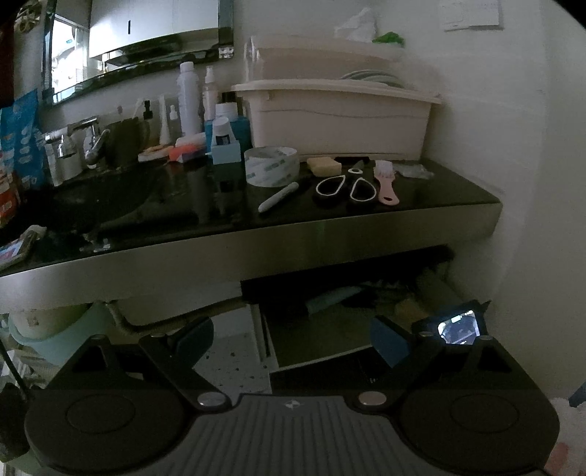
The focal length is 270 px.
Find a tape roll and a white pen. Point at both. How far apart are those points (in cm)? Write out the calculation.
Tape roll: at (269, 166), depth ≈ 35.8 cm
White pen: at (292, 187), depth ≈ 34.7 cm
Difference across the image ≈ 4.6 cm
Depth difference = 35.8 - 34.7 = 1.1 cm
Total distance = √(difference across the image² + depth difference²) = √(4.6² + 1.1²) = 4.7 cm
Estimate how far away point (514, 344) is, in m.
0.377
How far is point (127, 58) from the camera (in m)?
0.463
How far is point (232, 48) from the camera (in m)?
0.528
